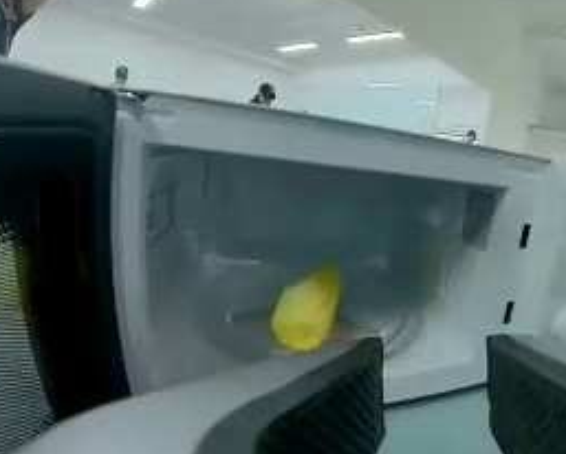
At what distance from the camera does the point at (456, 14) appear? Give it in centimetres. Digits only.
282.0
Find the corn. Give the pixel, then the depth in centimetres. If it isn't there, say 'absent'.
(307, 307), 30.5 cm
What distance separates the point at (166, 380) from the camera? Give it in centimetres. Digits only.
26.6
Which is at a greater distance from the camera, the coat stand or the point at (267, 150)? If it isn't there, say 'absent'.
absent
